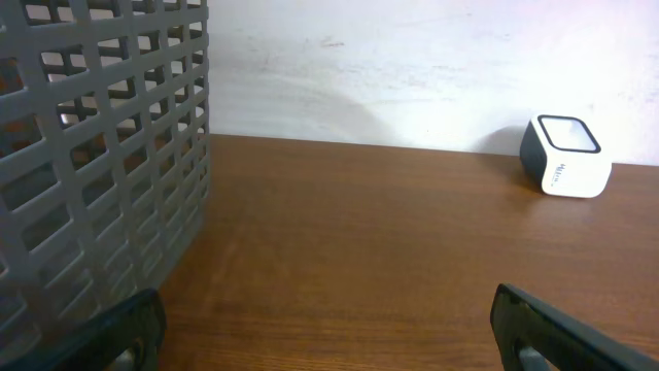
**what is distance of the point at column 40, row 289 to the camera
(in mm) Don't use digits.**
One hundred sixty-two millimetres

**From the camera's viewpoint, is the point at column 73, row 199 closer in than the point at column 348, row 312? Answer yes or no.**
Yes

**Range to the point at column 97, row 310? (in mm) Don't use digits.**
Two hundred eight millimetres

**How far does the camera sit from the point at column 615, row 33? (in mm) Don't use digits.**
Five hundred twelve millimetres

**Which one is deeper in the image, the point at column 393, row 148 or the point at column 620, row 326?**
The point at column 393, row 148

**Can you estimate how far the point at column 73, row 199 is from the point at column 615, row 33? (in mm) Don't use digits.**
Seven hundred ten millimetres

